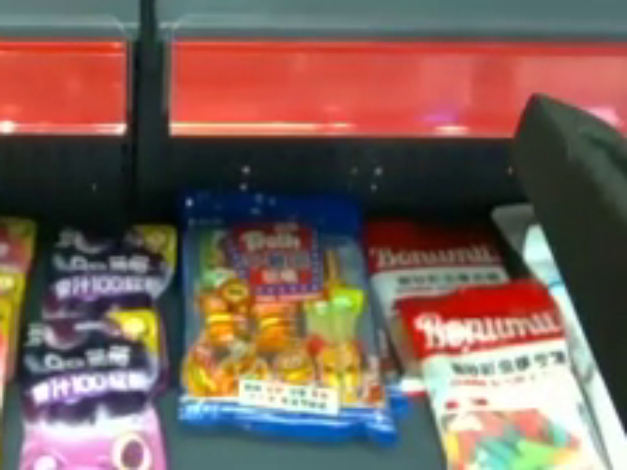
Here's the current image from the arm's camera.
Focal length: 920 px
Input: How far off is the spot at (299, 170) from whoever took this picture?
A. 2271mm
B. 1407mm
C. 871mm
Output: C
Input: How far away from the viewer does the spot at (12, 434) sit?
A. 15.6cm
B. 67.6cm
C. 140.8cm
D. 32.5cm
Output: B
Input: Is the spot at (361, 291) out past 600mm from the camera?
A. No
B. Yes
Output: B
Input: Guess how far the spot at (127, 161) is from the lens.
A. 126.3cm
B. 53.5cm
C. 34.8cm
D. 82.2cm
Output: D
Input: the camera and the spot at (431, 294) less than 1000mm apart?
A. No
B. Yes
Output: B
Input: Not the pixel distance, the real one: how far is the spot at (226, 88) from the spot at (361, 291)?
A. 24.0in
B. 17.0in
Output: B
